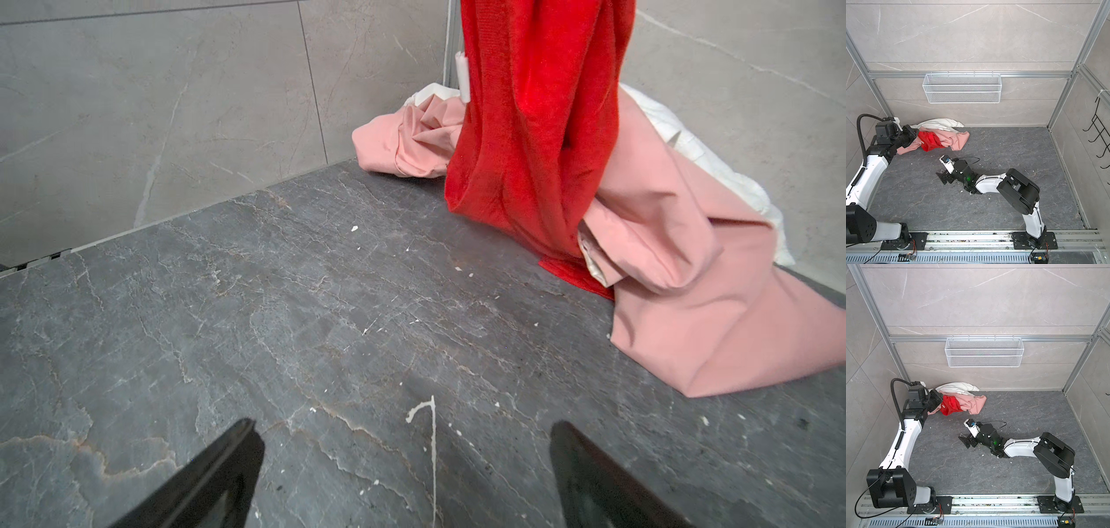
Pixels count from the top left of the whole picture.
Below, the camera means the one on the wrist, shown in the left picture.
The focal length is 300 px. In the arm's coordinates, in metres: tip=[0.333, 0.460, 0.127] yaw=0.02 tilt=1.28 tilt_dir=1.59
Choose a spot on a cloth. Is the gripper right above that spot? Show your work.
Cloth: at (536, 114)
Going straight down, the gripper lands at: (399, 508)
Offset right in the picture ~ 0.076 m
Offset up in the picture ~ 0.143 m
Picture right, in the arm's axes = (cos(yaw), sin(yaw)) = (cos(0.02), sin(0.02)) = (1.000, 0.020)
Picture up, in the arm's axes = (-sin(yaw), cos(yaw)) = (-0.020, 1.000)
Move = offset right * picture right + offset up * picture up = 0.076 * (1.000, 0.020) + 0.143 * (-0.020, 1.000) = (0.073, 0.145) m
Target = tip + move = (0.333, 0.460) + (0.073, 0.145) = (0.406, 0.605) m
Length of the move = sqrt(0.073**2 + 0.145**2) = 0.162 m
Lined up (within 0.02 m)? 0.162 >= 0.02, so no
